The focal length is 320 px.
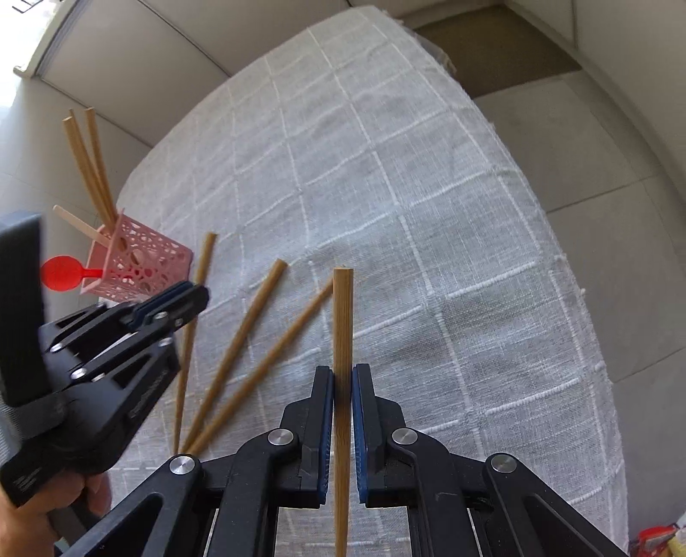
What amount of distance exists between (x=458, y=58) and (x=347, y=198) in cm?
67.2

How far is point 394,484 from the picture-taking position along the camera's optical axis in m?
0.055

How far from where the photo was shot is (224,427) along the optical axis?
0.231m

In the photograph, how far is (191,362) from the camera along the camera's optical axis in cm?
26.5

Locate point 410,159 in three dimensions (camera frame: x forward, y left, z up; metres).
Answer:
(0.214, -0.048, 0.093)

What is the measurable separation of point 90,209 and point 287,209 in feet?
2.415

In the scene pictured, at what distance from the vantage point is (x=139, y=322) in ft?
0.539

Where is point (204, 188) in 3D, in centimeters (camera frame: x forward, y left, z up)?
(33.6, 16.3, 11.7)

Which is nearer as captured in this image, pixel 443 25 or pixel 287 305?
pixel 287 305

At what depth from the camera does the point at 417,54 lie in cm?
24.2

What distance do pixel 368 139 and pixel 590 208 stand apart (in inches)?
16.55

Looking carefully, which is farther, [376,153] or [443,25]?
[443,25]

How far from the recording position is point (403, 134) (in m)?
0.222

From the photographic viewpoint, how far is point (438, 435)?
0.521 feet

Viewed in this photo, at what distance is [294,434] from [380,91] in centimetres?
28.0

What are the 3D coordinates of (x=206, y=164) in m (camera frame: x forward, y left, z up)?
(0.350, 0.171, 0.154)

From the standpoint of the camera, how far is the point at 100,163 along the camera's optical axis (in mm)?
197

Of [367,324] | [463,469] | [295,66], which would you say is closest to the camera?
[463,469]

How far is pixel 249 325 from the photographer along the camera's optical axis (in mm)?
241

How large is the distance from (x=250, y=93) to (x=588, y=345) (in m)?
0.441

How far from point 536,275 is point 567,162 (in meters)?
0.457

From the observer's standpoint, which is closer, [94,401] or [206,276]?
[94,401]

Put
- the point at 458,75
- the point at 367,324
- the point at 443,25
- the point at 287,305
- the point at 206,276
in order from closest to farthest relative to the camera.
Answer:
the point at 367,324
the point at 287,305
the point at 206,276
the point at 458,75
the point at 443,25
